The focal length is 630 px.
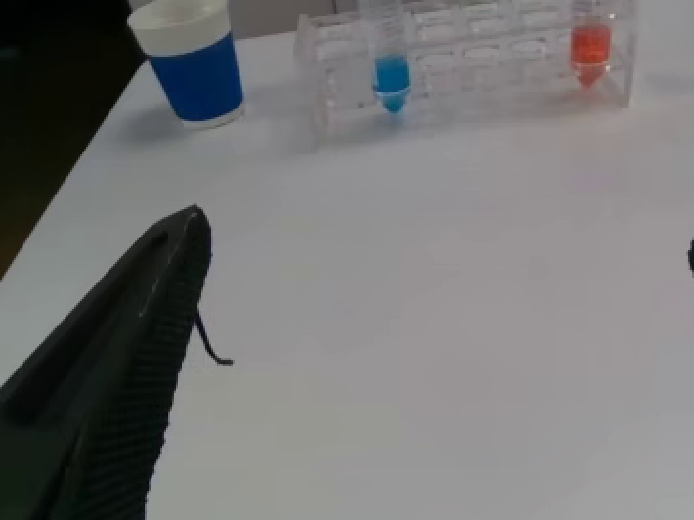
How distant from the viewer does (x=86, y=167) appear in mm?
519

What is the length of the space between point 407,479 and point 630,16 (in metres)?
0.343

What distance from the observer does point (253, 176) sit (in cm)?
46.6

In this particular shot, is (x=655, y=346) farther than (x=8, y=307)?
No

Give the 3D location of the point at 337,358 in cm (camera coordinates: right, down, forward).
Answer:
(-0.4, 5.0, 32.3)

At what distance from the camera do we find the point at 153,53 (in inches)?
19.42

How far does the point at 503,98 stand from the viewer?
0.461 m

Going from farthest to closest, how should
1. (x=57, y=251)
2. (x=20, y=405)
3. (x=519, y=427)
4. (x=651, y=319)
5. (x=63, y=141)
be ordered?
(x=63, y=141) → (x=57, y=251) → (x=651, y=319) → (x=519, y=427) → (x=20, y=405)

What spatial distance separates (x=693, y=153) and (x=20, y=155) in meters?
2.392

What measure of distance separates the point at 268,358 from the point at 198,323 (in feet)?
0.171

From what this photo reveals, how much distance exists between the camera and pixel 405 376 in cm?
30.6

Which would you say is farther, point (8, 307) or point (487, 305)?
point (8, 307)

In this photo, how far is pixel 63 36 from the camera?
10.300 feet

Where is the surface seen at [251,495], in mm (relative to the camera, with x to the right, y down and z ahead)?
(-41, 102, 276)

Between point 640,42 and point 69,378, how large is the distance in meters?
0.562

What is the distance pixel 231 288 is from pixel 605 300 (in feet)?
0.686

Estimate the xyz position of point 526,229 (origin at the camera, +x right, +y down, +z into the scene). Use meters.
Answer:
(0.107, -0.018, 0.368)

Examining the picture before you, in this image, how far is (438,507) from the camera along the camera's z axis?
255mm

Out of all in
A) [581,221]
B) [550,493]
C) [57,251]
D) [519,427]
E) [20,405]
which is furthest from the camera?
[57,251]

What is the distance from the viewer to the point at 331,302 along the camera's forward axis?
0.353 m

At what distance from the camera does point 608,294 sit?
32.0cm

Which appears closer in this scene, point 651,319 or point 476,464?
point 476,464
